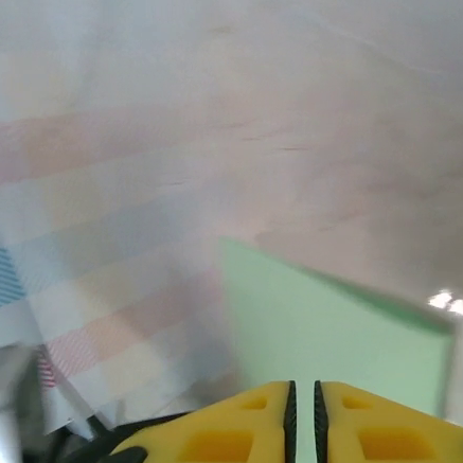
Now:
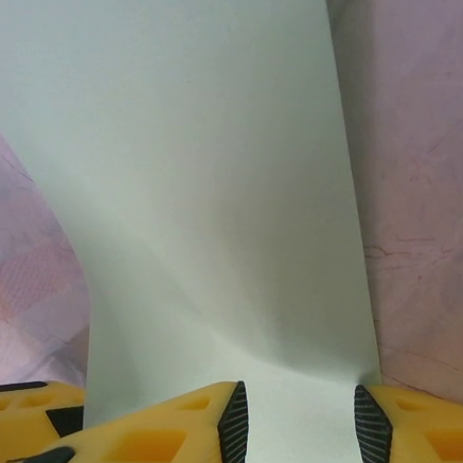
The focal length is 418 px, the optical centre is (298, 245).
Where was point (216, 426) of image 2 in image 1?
on the gripper
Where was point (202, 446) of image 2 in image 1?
on the gripper
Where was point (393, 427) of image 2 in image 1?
on the gripper
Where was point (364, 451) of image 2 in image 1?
on the gripper
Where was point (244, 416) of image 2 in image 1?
on the gripper
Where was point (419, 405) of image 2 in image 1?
on the gripper
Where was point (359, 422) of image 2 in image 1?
on the gripper
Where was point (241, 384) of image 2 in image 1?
on the gripper
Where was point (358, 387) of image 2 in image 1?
on the gripper
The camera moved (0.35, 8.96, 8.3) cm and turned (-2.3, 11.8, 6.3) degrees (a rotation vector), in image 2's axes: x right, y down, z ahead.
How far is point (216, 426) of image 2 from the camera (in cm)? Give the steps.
Same point in image 1: it moves with the camera, so can't triangulate
Depth ≈ 7.0 cm
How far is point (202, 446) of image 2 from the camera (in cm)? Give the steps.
Same point in image 1: it moves with the camera, so can't triangulate
Depth ≈ 6.3 cm
